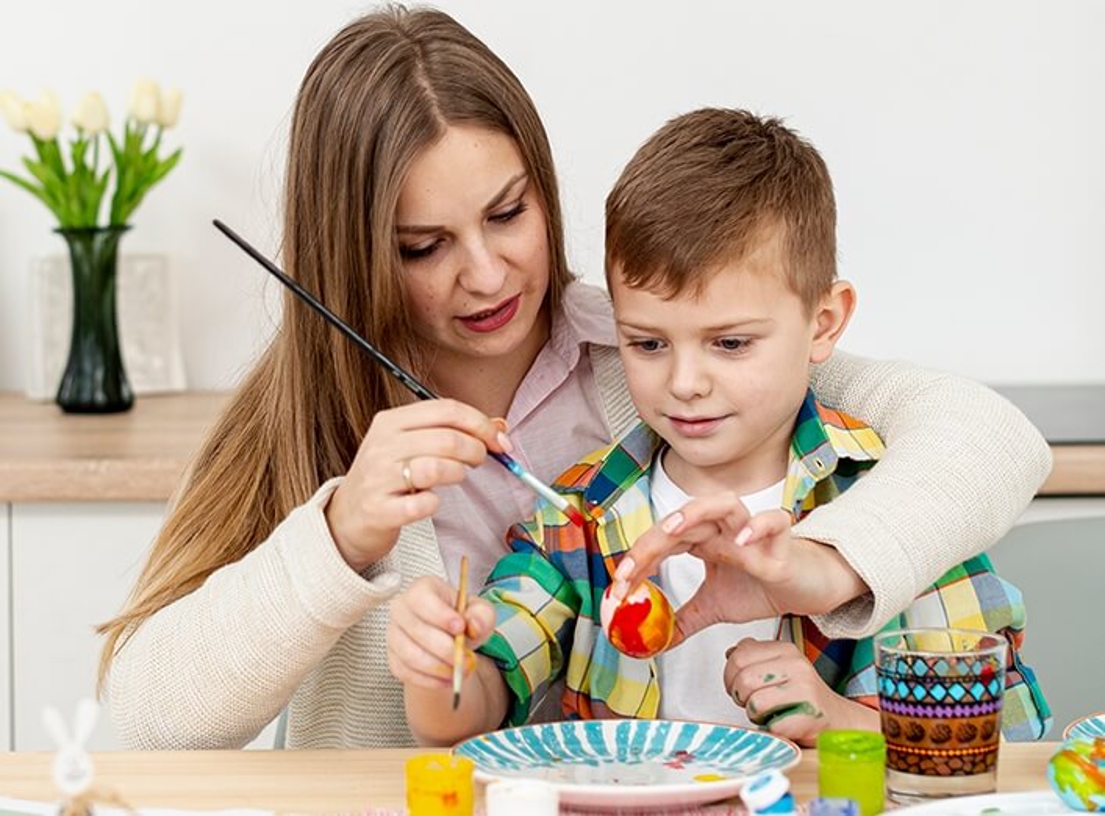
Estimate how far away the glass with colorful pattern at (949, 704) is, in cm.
174.9
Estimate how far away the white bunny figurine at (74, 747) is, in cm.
155.7
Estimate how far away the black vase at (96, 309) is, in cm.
332.3
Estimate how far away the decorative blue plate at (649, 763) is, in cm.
184.8
